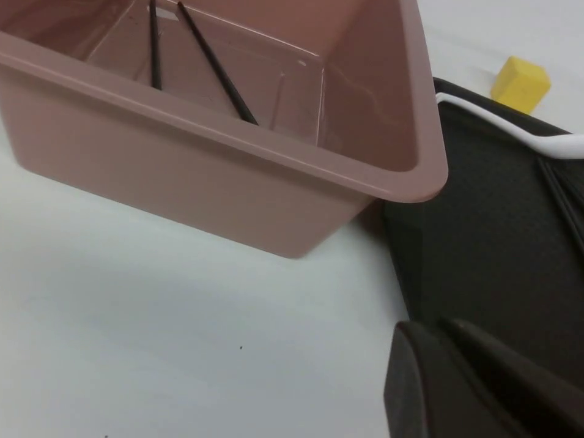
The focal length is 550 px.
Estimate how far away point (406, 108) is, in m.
0.278
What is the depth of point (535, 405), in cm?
8.7
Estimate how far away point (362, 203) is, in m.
0.242
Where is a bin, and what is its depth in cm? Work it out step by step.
Location: (267, 181)
Edge pixels: (5, 127), (439, 127)
Apparent span = 439 − 5 = 434 px
Real span ≈ 20.2 cm
Distance = focal length × real span / apparent span = 550 × 20.2 / 434 = 25.6 cm
